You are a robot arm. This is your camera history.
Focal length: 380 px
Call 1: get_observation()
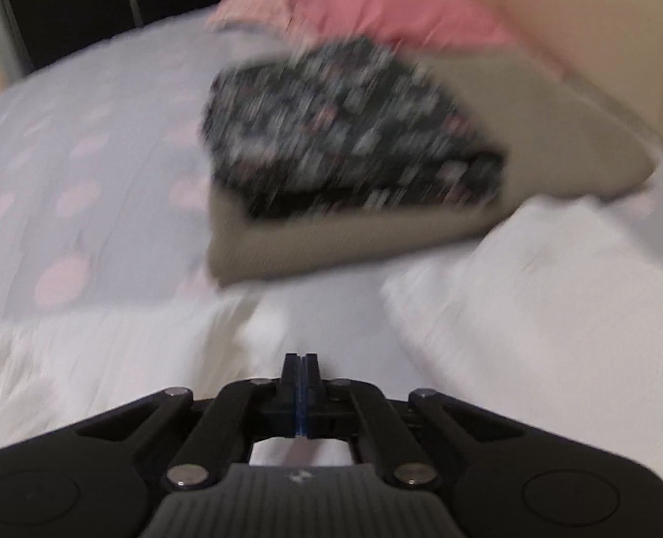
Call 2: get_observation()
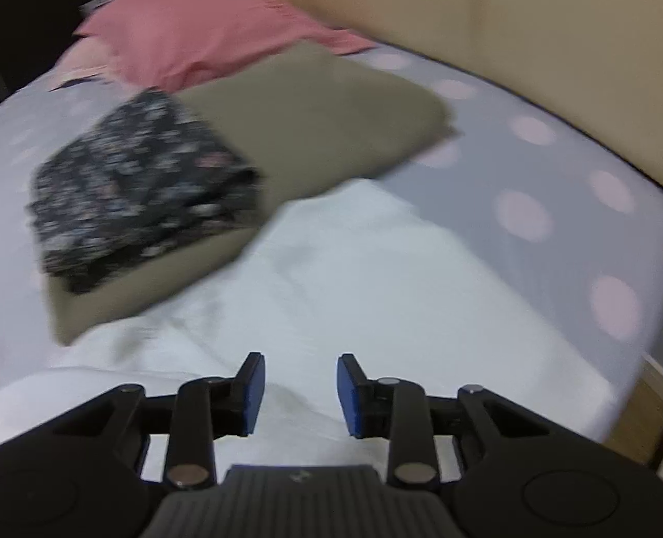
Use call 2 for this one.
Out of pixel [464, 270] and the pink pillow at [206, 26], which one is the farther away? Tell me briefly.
Farther: the pink pillow at [206, 26]

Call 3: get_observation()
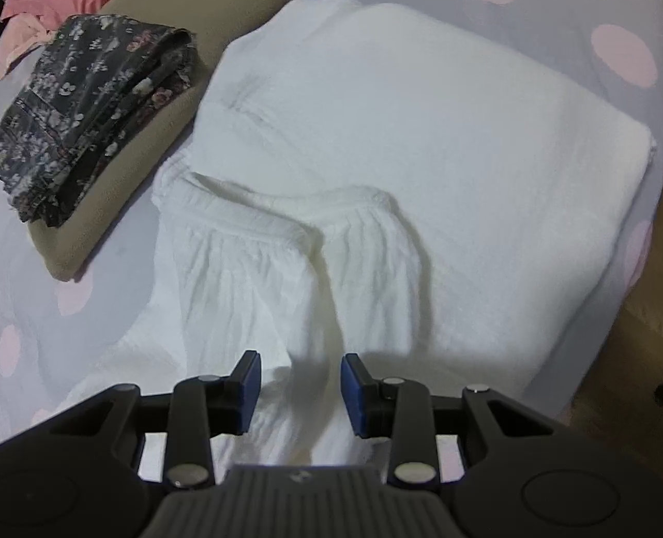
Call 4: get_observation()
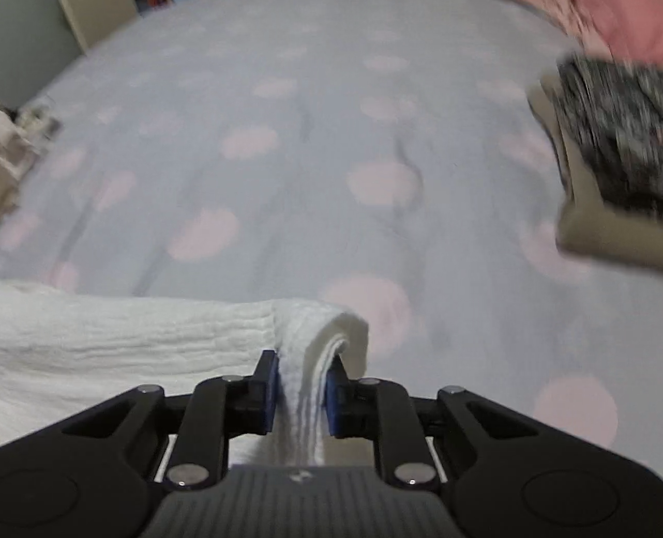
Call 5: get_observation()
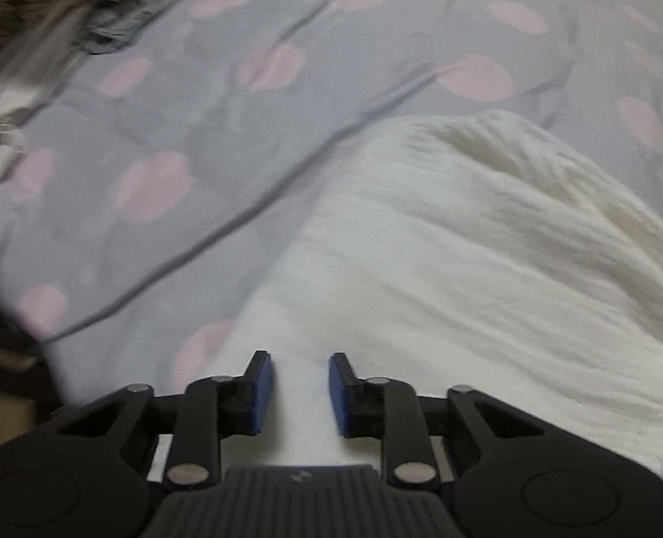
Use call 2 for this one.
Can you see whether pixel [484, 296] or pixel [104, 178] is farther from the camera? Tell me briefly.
Pixel [104, 178] is further away.

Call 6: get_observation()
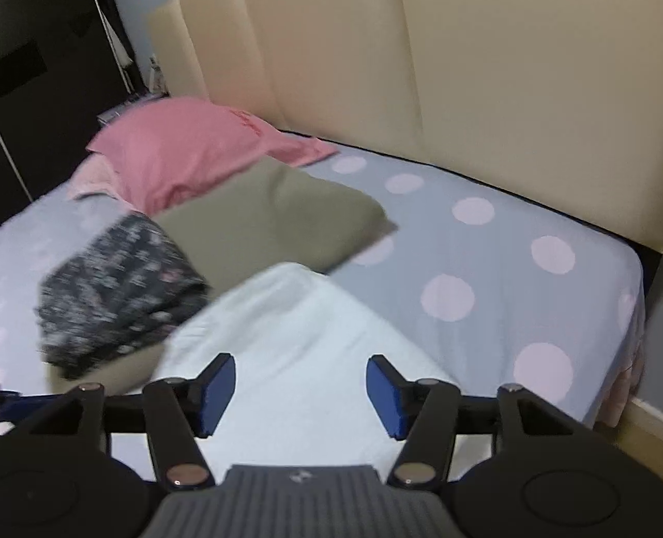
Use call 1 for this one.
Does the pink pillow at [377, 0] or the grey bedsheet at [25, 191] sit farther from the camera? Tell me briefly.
It's the pink pillow.

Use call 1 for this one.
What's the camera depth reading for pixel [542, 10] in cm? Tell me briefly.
Roughly 58.1 centimetres from the viewpoint.

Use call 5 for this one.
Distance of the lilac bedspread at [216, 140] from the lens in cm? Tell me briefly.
It's about 27.8 centimetres away.

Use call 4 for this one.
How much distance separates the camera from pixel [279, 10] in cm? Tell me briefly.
I'd say 80.8 centimetres.

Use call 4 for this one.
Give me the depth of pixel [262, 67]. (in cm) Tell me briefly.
Looks like 57.7 centimetres.

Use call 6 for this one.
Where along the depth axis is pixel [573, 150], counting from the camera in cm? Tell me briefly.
Looks like 44.4 centimetres.

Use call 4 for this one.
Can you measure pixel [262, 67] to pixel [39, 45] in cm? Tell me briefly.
Around 163.7 centimetres, point to point.

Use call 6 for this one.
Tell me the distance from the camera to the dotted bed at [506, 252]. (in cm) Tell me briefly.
It's roughly 48.2 centimetres from the lens.

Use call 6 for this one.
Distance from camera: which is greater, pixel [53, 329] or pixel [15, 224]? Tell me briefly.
Probably pixel [15, 224].

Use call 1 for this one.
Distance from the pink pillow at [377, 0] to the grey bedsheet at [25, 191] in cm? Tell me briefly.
Close to 65.5 centimetres.

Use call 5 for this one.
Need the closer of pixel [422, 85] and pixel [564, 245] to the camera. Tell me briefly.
The closer one is pixel [564, 245].

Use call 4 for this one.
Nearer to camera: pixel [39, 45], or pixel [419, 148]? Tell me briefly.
Pixel [419, 148] is nearer.

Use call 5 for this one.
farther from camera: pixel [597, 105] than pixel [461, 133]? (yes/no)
yes

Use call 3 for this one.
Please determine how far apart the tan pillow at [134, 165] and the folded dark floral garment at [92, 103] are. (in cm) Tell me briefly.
Straight line: 7.6 centimetres.

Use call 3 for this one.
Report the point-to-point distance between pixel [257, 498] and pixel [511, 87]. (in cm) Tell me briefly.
Straight line: 24.4 centimetres.

